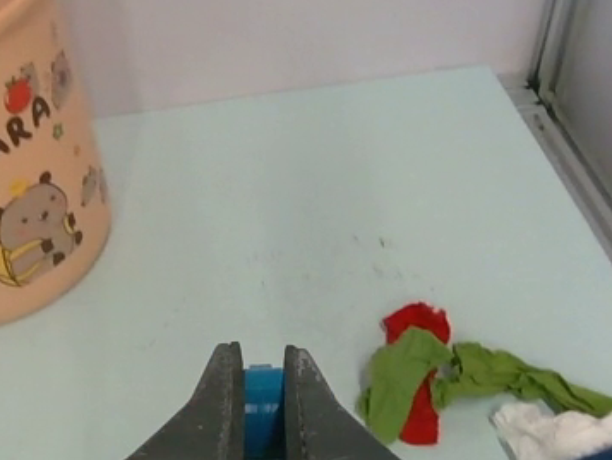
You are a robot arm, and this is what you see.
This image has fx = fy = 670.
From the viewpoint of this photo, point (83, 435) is 44.3cm away.
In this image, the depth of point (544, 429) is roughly 41.6cm.
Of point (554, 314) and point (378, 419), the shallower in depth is point (378, 419).
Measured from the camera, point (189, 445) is 8.8cm away.
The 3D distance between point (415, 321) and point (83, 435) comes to 24.6cm.
